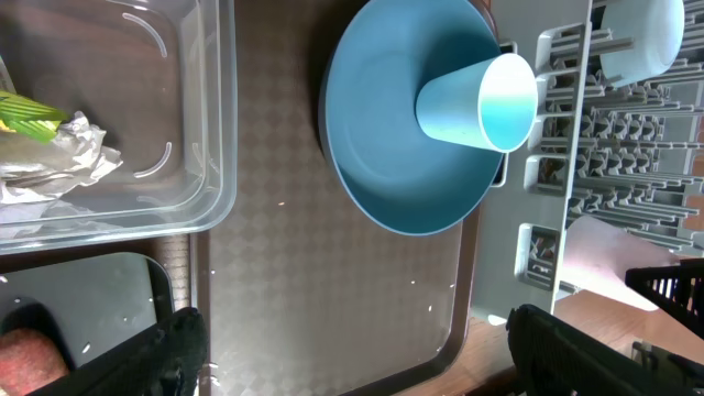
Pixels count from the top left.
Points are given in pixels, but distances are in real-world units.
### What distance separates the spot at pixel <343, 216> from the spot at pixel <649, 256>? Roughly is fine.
277 mm.

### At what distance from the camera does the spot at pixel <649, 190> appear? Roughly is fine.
653 mm.

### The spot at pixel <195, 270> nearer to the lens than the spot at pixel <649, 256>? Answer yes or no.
Yes.

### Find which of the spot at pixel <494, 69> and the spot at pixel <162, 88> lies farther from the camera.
The spot at pixel <494, 69>.

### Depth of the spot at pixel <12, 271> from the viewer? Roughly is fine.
204 mm.

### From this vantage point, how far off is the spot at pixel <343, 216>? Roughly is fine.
320 mm.

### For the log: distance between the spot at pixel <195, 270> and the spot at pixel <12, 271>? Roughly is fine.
98 mm.

